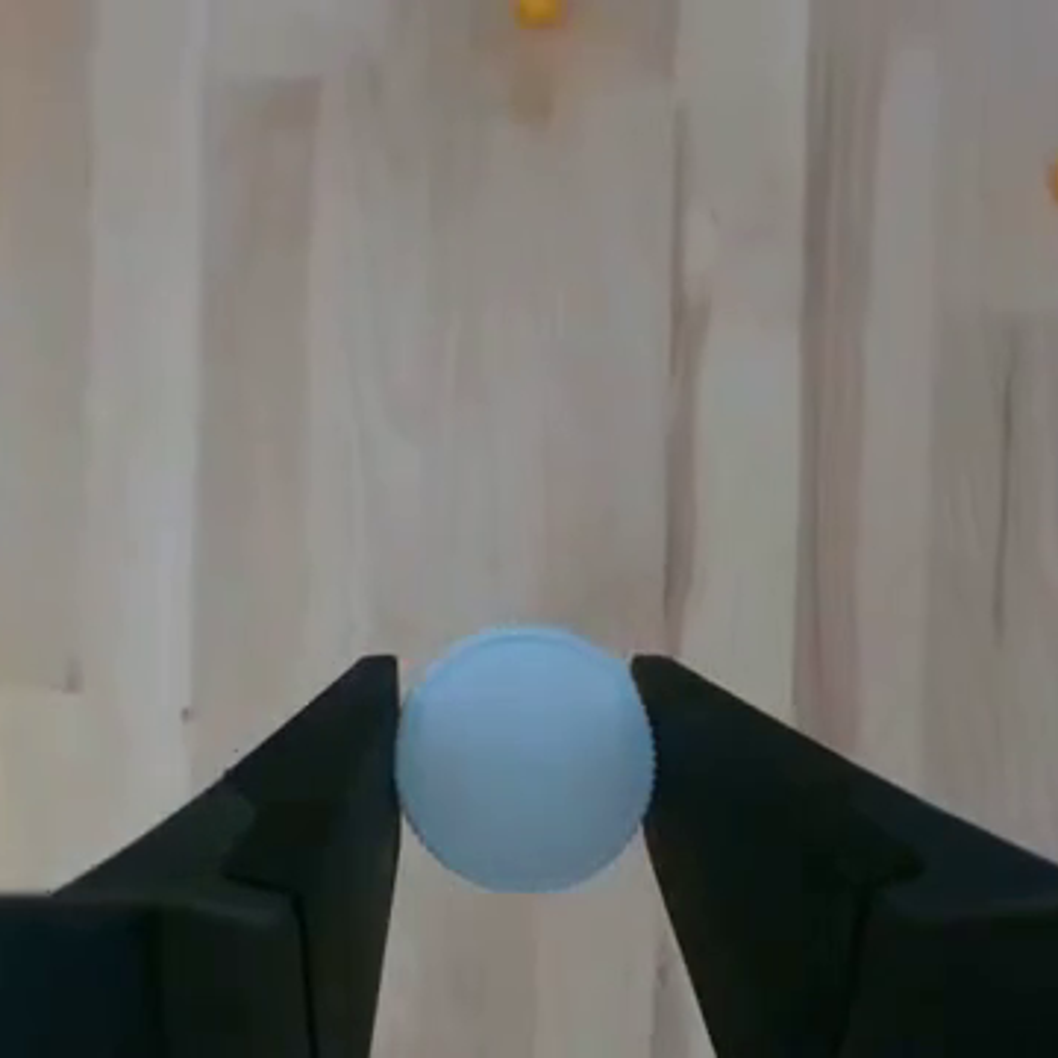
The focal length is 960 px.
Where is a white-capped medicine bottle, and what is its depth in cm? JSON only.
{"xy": [521, 756], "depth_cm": 9.3}
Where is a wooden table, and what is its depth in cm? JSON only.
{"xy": [365, 351], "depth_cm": 37.4}
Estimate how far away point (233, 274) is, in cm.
38.2
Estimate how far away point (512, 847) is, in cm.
9.3
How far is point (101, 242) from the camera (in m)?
0.390
